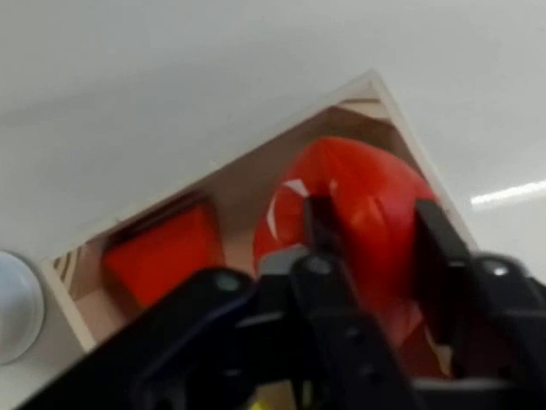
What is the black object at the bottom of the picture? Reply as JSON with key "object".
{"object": "robot gripper"}
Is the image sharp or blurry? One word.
Blurry
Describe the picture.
A black gripper is at a shiny red object with white markings over a wooden box on a pale surface, with a red-orange block also in the box.
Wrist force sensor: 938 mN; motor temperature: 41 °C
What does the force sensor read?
The wrist force sensor reads 938 mN.
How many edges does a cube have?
Twelve edges
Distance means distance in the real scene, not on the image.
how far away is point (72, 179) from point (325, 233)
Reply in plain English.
I'd say 0.163 m.
